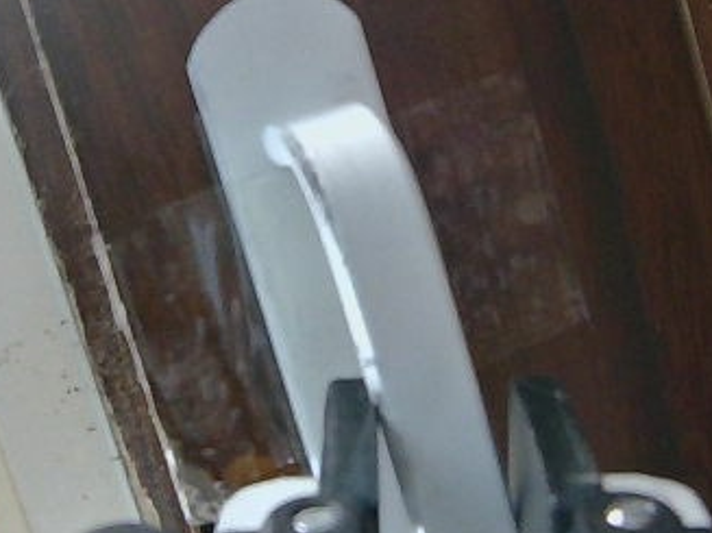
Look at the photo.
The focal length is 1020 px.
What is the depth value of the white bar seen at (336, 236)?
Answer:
about 13.7 cm
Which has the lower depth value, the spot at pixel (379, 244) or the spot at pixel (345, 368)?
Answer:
the spot at pixel (379, 244)
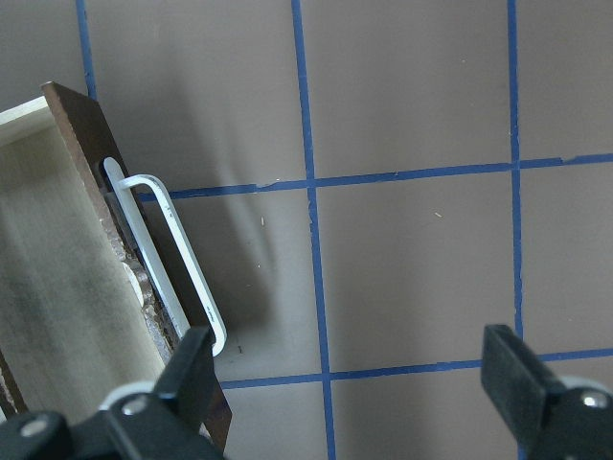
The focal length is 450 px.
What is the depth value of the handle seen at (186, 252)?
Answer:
about 36.7 cm
